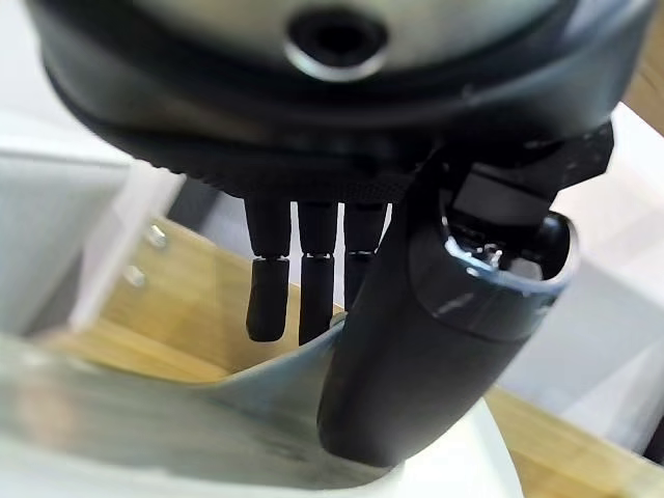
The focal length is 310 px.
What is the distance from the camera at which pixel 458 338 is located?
0.177 ft

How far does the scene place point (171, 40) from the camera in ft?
0.134

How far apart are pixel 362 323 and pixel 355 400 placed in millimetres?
19

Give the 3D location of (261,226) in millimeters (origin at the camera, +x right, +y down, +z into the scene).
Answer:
(-39, -17, 141)

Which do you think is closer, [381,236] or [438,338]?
[438,338]

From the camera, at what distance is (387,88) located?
45 millimetres

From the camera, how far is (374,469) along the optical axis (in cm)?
8.5

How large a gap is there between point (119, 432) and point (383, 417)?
98mm

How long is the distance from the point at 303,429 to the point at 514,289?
0.087 meters

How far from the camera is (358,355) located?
6.6cm

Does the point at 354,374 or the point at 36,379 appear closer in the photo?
the point at 354,374

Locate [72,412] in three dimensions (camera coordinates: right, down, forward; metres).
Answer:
(-0.102, 0.055, 0.115)

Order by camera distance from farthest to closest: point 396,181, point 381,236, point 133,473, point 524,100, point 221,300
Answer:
point 221,300
point 381,236
point 133,473
point 396,181
point 524,100

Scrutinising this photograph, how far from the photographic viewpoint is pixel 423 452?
9.5cm

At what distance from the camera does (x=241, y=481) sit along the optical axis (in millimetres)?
96

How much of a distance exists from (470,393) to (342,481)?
5.0 centimetres

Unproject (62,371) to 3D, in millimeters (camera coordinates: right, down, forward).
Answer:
(-138, 52, 151)

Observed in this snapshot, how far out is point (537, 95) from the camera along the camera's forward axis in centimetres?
4.6

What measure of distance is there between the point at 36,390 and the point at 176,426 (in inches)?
2.67

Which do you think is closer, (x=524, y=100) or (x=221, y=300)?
(x=524, y=100)

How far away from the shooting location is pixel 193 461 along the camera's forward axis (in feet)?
0.332

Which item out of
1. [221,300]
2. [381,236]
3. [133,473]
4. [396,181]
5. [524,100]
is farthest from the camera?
[221,300]

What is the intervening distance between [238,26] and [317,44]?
0.034ft
